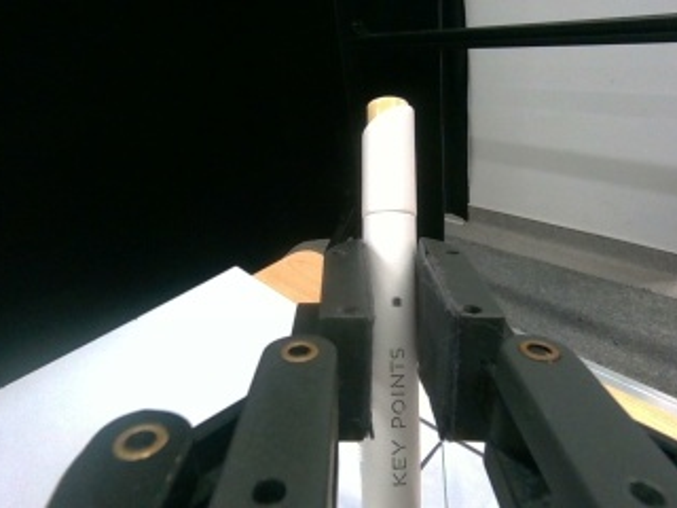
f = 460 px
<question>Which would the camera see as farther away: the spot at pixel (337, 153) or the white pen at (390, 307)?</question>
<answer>The spot at pixel (337, 153) is farther.</answer>
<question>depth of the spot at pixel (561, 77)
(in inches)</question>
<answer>Somewhere near 53.7 in.</answer>
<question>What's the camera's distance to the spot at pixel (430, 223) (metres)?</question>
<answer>It's roughly 1.329 m from the lens.</answer>
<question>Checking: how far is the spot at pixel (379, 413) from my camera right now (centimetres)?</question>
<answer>About 8.8 cm.</answer>
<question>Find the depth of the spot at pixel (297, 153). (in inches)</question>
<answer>47.4 in.</answer>
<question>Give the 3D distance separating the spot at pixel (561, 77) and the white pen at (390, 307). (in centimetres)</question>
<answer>153.4 cm or so.</answer>
